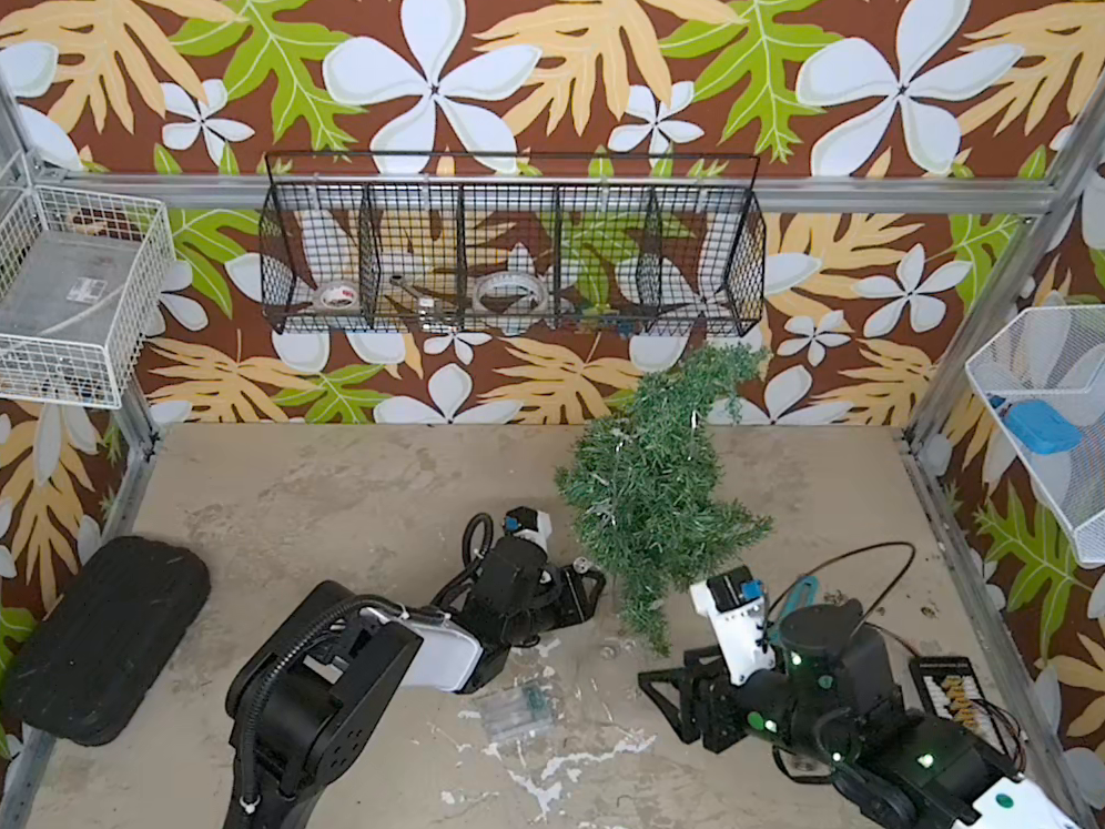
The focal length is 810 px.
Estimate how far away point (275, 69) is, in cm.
86.2
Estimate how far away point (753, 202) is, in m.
0.921
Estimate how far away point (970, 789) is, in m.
0.530
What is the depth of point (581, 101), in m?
0.885
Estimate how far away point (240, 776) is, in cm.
59.8
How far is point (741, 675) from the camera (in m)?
0.684
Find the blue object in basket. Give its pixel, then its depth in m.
(1044, 431), 0.867 m
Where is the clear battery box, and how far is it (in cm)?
(530, 710), 94.3 cm
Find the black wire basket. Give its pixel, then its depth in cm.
(369, 239), 98.1 cm
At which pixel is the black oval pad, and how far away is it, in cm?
(91, 659), 91.8 cm
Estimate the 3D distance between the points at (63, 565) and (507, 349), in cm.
66.3
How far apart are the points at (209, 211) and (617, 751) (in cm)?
80.7
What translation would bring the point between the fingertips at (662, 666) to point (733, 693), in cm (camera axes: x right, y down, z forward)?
3.9, 0.4, -9.7
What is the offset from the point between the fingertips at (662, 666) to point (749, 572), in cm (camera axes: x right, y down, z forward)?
5.4, -9.6, -9.0
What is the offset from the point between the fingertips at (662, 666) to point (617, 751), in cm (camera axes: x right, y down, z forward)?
-2.1, 12.3, 14.3
